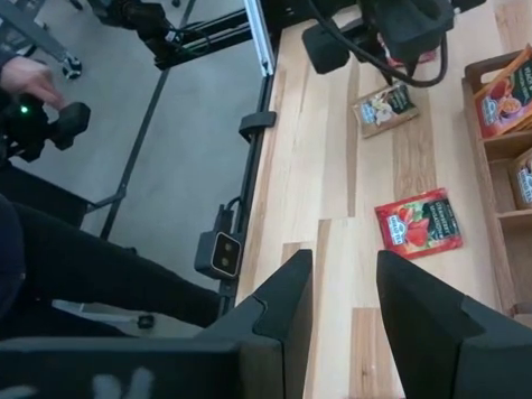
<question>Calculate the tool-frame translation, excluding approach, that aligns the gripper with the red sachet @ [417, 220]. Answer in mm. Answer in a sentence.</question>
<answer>It's 98 mm right and 94 mm down in the gripper's frame.</answer>
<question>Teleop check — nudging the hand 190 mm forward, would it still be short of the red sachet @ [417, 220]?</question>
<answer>Yep</answer>
